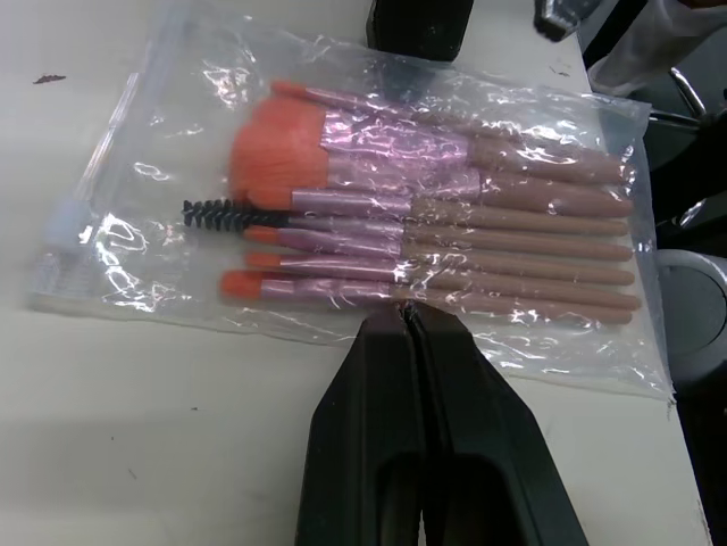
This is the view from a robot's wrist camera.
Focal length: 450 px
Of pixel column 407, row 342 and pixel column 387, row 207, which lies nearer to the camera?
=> Pixel column 407, row 342.
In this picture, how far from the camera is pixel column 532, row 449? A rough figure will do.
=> Approximately 6 cm.
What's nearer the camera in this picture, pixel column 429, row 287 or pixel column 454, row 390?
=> Pixel column 454, row 390.
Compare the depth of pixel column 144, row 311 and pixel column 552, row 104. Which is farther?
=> Pixel column 552, row 104.
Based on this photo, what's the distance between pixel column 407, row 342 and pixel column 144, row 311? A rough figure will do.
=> Approximately 6 cm.
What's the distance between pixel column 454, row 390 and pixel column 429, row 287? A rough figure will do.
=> Approximately 5 cm.
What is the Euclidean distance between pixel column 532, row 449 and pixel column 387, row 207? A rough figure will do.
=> Approximately 7 cm.
